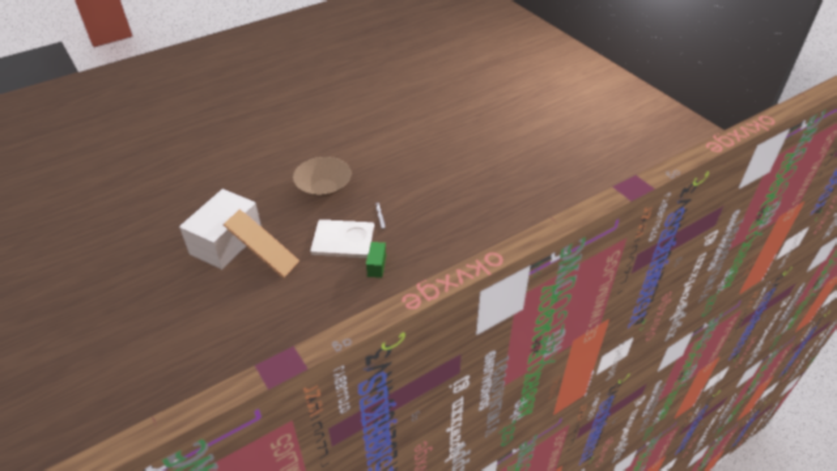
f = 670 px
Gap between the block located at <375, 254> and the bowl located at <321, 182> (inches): 5.5 in
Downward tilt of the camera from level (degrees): 45 deg
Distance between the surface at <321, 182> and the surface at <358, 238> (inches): 6.7 in
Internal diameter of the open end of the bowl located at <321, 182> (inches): 4.0 in
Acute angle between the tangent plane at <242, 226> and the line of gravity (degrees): 57 deg
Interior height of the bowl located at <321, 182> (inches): 1.2 in
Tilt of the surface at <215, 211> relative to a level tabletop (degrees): 0 deg
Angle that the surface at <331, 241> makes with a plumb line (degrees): 90 deg
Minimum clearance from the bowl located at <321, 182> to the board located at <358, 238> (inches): 1.9 in
